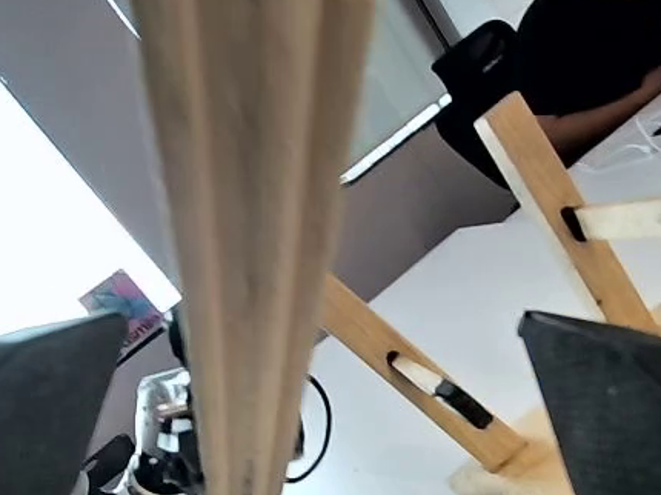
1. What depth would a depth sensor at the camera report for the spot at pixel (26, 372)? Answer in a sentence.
That's 6.2 centimetres.
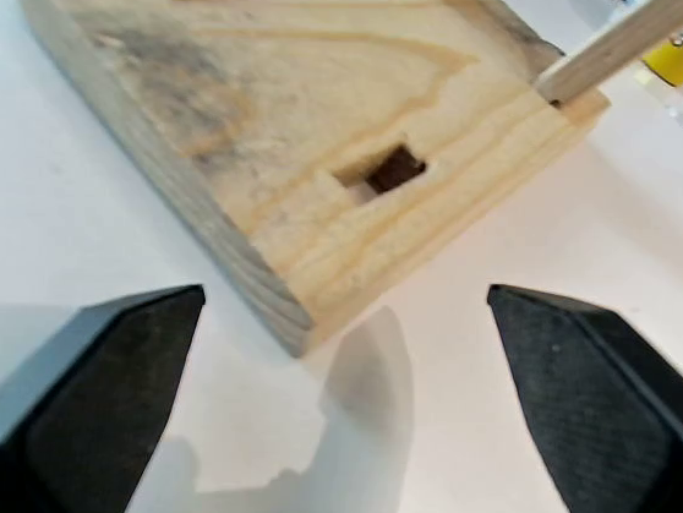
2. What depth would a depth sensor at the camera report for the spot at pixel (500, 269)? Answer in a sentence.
That's 15.4 centimetres.
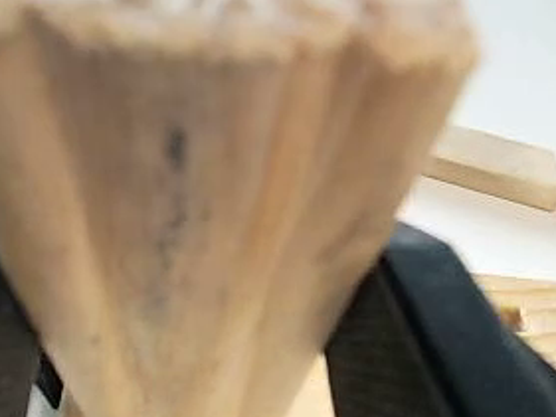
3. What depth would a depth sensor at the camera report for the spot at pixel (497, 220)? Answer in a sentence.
That's 34.2 centimetres.
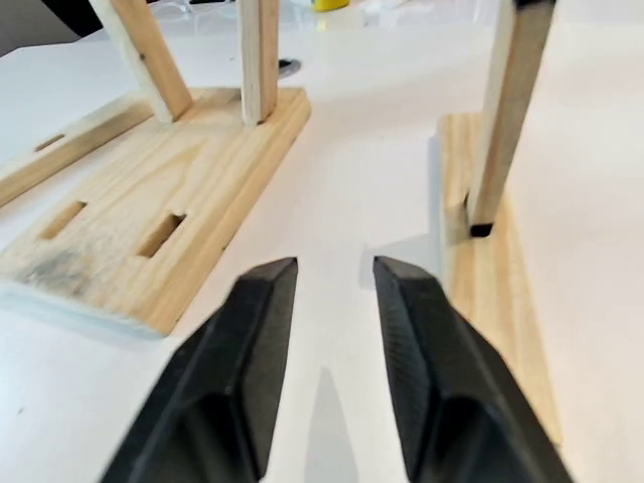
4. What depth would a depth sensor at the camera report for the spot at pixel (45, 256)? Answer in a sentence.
That's 18.9 centimetres.
